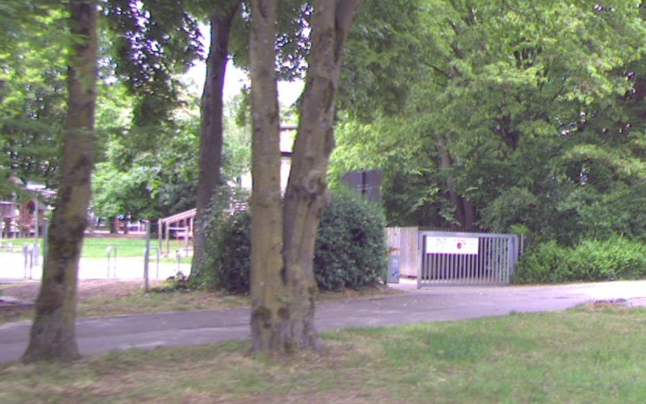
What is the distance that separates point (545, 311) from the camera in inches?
489

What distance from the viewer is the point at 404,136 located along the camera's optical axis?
915 inches

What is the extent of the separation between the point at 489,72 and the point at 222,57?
6605 mm

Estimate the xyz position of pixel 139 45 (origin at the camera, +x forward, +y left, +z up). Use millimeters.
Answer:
(14304, 3027, 2527)

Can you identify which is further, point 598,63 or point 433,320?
point 598,63

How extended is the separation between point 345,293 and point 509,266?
7558 millimetres

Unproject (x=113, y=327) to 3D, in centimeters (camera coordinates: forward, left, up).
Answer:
(1123, 270, -159)

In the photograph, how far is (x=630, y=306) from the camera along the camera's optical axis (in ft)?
40.3

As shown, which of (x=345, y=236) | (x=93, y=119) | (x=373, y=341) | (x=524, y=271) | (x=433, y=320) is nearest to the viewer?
(x=93, y=119)

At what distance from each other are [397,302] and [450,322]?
324 cm

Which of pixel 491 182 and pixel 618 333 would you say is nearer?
pixel 618 333

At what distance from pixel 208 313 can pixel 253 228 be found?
5066 mm

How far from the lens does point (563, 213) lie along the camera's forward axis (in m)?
22.7

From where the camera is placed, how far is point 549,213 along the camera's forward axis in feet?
71.2

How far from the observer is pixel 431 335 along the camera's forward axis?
31.8 feet

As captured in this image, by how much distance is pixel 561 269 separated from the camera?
2056cm

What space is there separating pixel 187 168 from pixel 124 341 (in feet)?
25.3

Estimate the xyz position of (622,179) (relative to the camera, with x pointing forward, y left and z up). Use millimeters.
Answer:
(21369, -7978, 575)

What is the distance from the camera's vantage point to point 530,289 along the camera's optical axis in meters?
17.5

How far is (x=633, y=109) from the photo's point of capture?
26.5 meters

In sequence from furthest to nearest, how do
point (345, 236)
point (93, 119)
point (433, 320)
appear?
1. point (345, 236)
2. point (433, 320)
3. point (93, 119)

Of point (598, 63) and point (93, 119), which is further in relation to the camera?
point (598, 63)

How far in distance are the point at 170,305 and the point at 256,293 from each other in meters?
6.25
